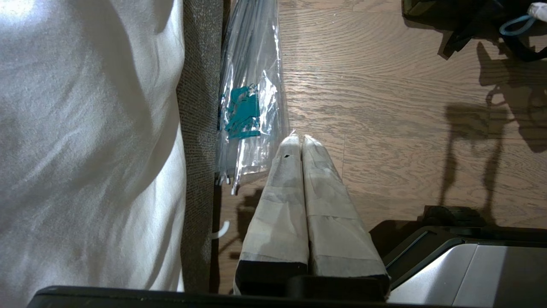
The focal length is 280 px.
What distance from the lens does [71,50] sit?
0.423ft

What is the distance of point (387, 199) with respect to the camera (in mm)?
601

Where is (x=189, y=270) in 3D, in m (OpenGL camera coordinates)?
(-0.110, -0.146, -0.362)

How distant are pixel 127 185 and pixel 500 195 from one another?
2.349ft

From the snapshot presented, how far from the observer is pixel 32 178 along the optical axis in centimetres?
12.6

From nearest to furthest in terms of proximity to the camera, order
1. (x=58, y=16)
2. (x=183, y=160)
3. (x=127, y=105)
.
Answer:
(x=58, y=16) < (x=127, y=105) < (x=183, y=160)

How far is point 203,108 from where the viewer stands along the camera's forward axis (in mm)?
382

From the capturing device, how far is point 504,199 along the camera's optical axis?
23.41 inches

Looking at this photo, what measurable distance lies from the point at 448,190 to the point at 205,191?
51.1 centimetres

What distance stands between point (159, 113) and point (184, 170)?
0.070m

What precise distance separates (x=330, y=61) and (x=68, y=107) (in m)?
0.537

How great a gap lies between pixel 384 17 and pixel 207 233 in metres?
0.556

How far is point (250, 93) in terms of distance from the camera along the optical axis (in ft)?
1.661

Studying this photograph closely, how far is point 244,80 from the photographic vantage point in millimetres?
522

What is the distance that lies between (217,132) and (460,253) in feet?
1.366

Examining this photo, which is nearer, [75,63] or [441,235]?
[75,63]

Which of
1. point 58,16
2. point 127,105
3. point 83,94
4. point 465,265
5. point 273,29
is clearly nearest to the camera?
point 58,16

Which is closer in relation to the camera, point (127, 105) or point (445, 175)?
point (127, 105)

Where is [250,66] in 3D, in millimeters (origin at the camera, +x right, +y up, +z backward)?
(-44, 179, -533)

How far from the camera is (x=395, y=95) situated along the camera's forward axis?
23.18 inches

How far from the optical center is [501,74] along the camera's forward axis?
1.906 ft

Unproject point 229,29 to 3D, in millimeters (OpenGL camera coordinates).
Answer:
(-87, 257, -548)

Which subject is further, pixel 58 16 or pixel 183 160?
pixel 183 160
